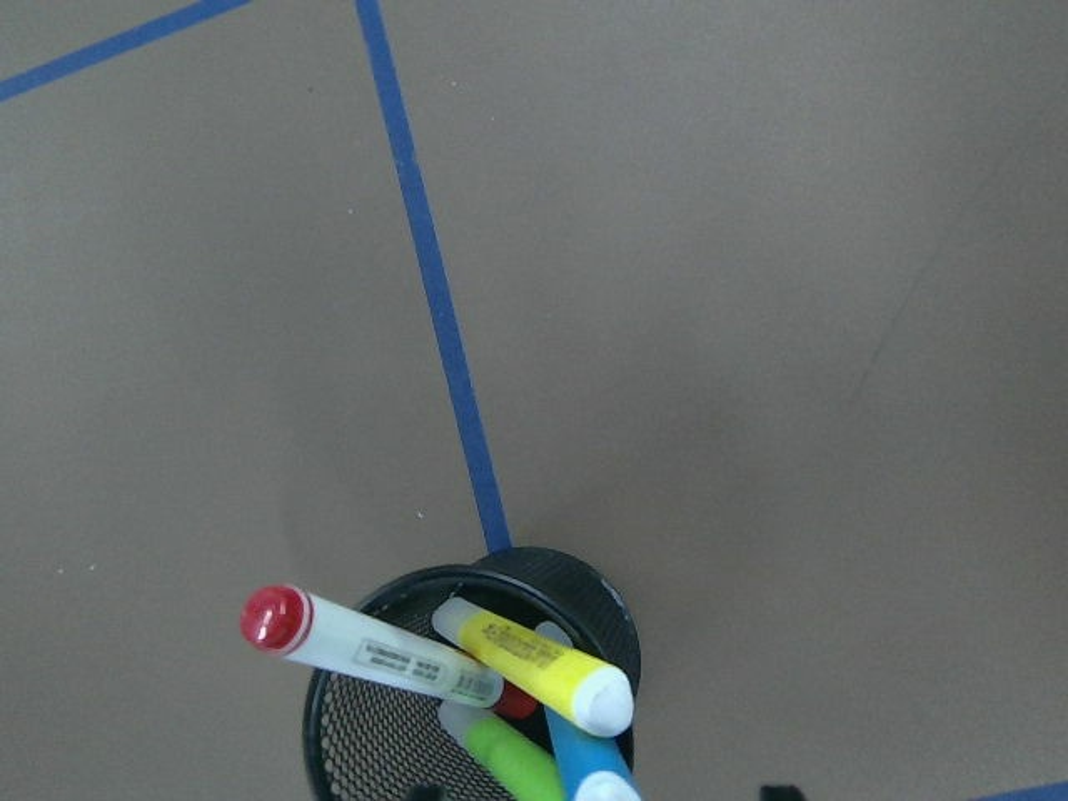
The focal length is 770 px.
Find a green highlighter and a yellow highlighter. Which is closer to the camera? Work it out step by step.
Green highlighter: pixel (513, 760), depth ≈ 21.6 cm
Yellow highlighter: pixel (584, 688), depth ≈ 17.2 cm
Compare the depths: 17.2 < 21.6
Closer: yellow highlighter
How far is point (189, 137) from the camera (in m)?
0.347
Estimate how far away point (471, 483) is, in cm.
30.8
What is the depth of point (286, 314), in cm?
33.0
